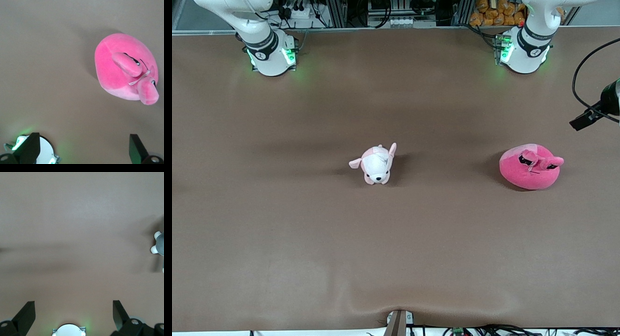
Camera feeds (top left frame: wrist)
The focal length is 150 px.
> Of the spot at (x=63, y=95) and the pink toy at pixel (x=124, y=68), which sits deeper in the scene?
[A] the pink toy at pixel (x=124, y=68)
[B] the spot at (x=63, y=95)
B
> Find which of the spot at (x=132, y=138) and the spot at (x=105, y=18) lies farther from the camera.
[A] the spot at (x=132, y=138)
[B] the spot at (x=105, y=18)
B
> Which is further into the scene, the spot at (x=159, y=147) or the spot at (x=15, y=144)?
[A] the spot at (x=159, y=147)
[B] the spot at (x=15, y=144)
B
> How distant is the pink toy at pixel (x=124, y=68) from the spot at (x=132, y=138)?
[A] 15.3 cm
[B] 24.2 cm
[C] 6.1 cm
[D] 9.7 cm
A
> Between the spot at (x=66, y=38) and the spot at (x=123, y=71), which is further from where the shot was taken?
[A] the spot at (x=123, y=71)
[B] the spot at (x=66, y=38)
B
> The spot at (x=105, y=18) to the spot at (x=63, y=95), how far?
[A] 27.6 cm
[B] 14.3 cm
A
